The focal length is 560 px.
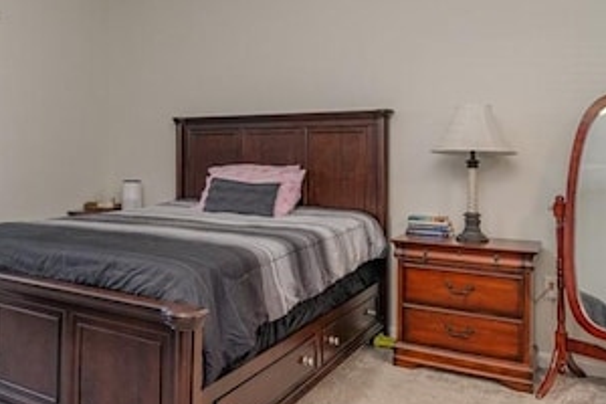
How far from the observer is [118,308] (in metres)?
1.93

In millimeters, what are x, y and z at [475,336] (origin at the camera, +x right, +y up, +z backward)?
(871, -691, -3264)

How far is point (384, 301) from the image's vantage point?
3845 millimetres

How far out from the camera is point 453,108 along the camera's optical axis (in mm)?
3707

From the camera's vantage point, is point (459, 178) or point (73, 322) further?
point (459, 178)

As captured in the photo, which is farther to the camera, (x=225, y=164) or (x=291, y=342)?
(x=225, y=164)

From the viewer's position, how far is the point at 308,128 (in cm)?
398

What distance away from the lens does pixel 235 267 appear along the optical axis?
2178mm

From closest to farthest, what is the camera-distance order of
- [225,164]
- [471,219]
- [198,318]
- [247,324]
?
[198,318]
[247,324]
[471,219]
[225,164]

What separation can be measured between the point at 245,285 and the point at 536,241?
205 cm

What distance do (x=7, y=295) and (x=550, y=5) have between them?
10.8 feet

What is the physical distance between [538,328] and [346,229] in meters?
1.27

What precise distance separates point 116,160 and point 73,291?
302 cm

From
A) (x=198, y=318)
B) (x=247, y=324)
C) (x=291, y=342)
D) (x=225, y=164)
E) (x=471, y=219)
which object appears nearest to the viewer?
(x=198, y=318)

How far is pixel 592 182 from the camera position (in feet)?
10.4

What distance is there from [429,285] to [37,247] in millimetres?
2099

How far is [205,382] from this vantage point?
1960 mm

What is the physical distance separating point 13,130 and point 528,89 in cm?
348

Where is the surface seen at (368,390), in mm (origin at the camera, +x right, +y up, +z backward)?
(295, -933, -3031)

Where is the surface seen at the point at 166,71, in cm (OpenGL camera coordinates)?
(-117, 111, -458)

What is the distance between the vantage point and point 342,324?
3.20 meters

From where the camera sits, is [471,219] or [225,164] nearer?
[471,219]

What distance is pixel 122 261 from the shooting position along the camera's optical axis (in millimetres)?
2035
